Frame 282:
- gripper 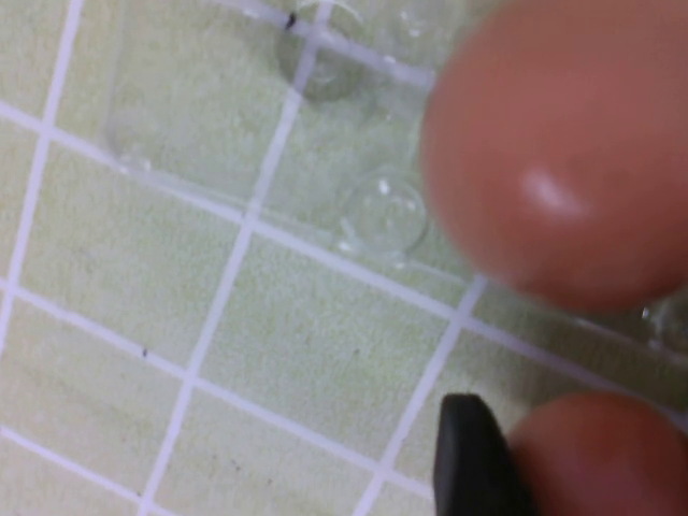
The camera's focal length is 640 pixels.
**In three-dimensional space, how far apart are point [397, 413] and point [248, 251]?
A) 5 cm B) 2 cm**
A)

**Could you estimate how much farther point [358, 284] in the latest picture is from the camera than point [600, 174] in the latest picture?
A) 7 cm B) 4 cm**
A)

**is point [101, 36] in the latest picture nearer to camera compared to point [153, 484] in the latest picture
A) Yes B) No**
A)

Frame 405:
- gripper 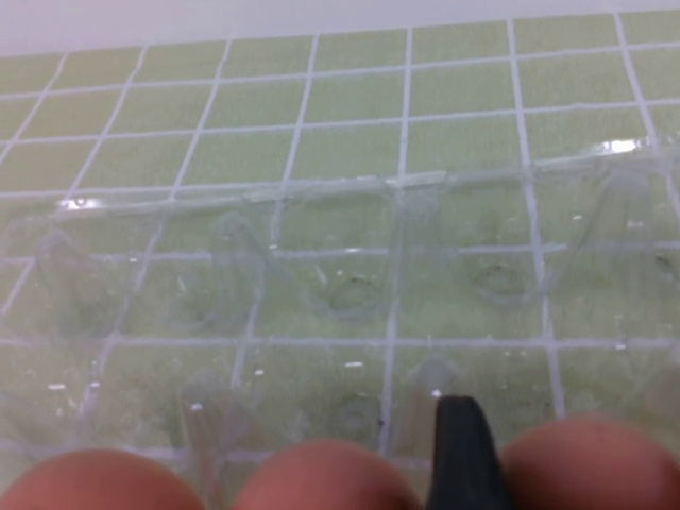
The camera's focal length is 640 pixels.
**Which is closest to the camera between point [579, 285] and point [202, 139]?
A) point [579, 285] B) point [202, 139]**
A)

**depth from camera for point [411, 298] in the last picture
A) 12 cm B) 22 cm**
B)

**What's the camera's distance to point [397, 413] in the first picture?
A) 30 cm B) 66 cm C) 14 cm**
C)

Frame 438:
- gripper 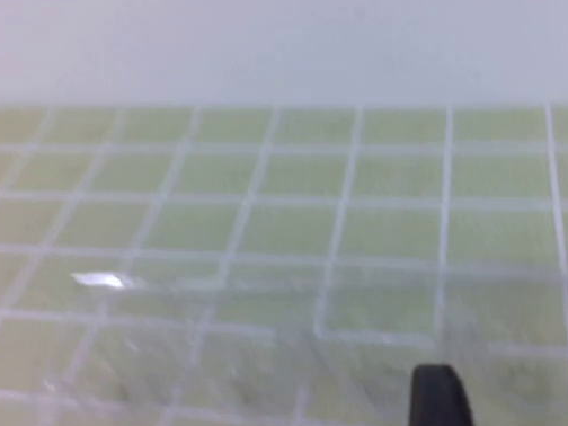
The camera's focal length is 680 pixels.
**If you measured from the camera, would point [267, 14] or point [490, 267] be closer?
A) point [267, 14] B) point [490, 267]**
B)

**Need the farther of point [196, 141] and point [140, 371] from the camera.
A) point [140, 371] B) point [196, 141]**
B)

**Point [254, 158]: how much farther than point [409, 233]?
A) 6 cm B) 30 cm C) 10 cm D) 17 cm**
A)

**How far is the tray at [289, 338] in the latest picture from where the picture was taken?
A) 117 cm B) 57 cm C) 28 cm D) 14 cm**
C)

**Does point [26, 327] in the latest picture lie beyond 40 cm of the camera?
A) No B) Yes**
A)

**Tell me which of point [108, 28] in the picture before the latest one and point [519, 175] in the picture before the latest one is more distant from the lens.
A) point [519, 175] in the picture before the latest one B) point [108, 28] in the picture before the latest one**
B)

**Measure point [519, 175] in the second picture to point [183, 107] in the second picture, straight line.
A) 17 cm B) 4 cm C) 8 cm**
A)

